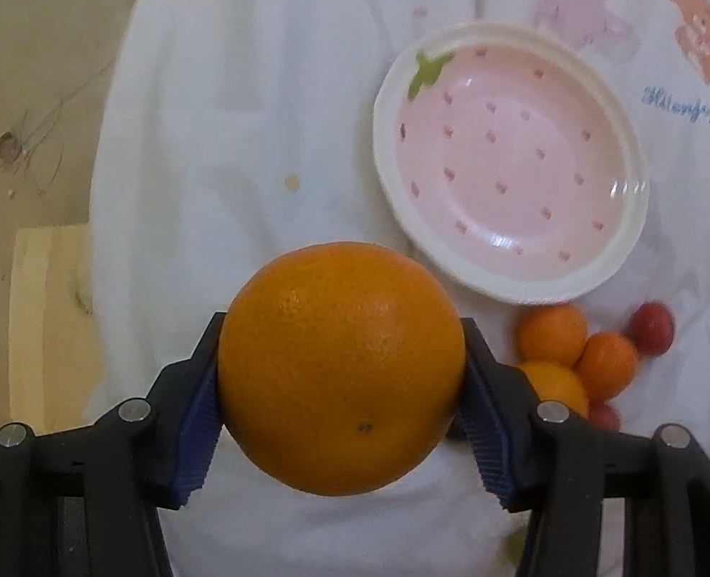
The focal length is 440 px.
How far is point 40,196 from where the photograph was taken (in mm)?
755

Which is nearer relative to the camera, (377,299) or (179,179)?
(377,299)

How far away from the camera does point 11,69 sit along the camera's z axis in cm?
79.4

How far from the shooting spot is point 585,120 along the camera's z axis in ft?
0.91

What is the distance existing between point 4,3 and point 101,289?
1.38 meters

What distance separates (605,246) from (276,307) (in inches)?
9.59

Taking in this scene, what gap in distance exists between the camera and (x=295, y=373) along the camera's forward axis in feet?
0.28

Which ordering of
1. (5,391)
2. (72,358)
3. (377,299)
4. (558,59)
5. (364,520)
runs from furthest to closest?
(5,391) > (72,358) > (558,59) > (364,520) > (377,299)

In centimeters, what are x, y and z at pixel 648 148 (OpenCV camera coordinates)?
(23.0, -9.8, 27.6)

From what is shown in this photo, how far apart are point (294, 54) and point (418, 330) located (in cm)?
22.8

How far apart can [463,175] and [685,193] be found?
190 millimetres

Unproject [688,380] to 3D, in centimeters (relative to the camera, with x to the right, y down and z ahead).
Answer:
(23.8, 7.8, 24.8)

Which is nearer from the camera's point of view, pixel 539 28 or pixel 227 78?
pixel 227 78

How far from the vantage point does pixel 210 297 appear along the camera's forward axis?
231 millimetres

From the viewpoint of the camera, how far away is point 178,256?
0.23 metres

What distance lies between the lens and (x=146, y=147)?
0.861 feet

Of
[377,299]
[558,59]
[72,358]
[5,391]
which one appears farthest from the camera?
[5,391]

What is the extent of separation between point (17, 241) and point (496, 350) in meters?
0.76

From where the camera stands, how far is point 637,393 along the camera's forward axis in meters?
0.25

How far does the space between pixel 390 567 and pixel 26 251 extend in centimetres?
71.7

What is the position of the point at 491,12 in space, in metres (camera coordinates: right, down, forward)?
(0.110, -0.211, 0.284)

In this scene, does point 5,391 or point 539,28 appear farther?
point 5,391

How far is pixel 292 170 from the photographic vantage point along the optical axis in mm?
243
